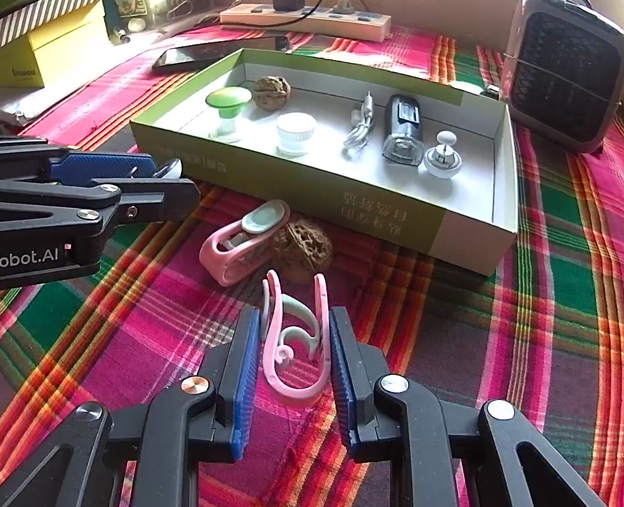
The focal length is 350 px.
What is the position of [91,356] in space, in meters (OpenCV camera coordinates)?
(-0.104, 0.052, 0.140)

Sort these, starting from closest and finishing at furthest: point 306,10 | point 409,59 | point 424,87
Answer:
1. point 424,87
2. point 409,59
3. point 306,10

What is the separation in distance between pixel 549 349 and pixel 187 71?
0.405 m

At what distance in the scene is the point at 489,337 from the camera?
0.500 feet

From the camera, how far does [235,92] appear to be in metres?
0.228

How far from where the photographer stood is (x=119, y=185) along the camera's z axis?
0.119 meters

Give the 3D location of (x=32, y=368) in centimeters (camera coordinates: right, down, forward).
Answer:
(-14.0, 6.2, 13.1)

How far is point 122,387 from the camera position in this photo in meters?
0.133

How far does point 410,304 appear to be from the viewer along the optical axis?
164mm

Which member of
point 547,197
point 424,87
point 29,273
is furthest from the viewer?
point 424,87

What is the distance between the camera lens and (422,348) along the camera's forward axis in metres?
0.151

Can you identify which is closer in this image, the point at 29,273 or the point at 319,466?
the point at 29,273

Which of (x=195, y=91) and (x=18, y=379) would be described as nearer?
(x=18, y=379)

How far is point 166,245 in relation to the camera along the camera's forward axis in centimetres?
18.4

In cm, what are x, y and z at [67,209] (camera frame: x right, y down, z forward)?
(-7.1, -1.2, 8.5)

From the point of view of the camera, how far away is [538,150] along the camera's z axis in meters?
0.254

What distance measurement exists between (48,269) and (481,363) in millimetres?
171

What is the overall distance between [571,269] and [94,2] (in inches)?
23.97

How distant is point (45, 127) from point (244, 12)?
0.332 m

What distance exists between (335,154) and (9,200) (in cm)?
19.6

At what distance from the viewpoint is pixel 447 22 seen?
0.457 m

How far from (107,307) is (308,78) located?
242 mm
